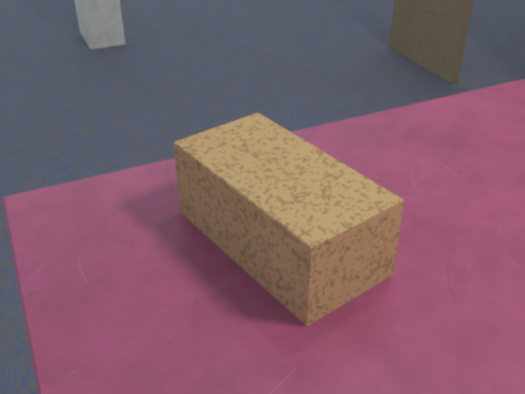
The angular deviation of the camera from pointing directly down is 55°.
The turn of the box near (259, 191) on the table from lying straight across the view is 53°.
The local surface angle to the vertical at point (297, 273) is 0°.
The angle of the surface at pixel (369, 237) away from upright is 0°.
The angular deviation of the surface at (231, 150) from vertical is 90°.
